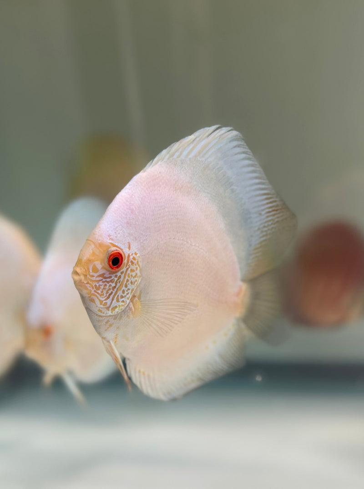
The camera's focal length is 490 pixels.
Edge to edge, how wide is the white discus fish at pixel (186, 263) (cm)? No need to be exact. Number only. 14
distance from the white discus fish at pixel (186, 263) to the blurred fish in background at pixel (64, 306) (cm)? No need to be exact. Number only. 16
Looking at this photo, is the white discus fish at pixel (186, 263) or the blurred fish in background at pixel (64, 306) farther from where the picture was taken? blurred fish in background
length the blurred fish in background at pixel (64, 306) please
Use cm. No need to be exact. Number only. 15
